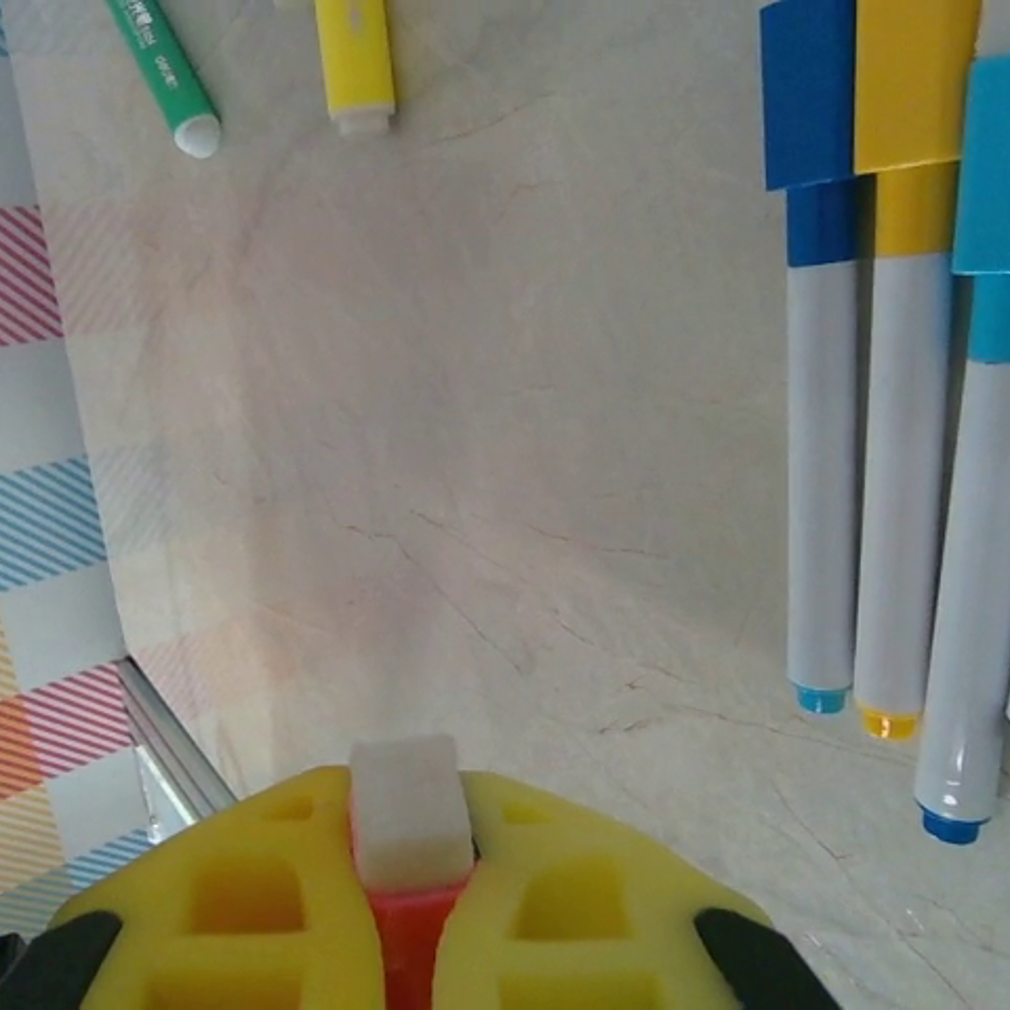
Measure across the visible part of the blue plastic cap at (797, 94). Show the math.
Actual size: about 1.2 cm
Opposite edges: (762, 94), (853, 94)
Apparent size = 853 - 762 = 91 px
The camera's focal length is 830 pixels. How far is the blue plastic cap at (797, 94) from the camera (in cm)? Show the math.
Depth = focal length * actual size / apparent size = 830 * 1.2 / 91 = 10.9 cm
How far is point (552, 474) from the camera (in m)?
0.186
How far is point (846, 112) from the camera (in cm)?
10.7
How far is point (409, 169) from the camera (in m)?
0.199
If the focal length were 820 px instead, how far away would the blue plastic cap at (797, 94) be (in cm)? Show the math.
Depth = focal length * actual size / apparent size = 820 * 1.2 / 91 = 10.8 cm
